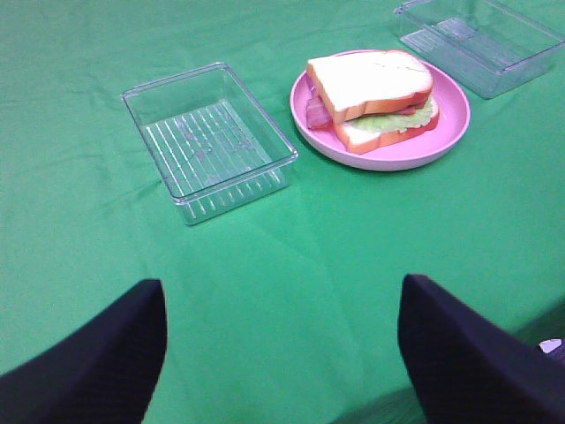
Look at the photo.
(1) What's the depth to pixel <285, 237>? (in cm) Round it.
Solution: That's 43 cm.
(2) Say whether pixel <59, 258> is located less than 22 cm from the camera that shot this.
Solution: nope
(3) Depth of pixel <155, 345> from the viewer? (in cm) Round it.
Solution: Looks like 11 cm.
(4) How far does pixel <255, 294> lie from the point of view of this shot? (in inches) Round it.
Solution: Close to 15 in.
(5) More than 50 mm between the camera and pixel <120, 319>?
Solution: yep
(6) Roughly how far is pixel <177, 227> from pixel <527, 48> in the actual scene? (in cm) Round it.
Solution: Around 56 cm.
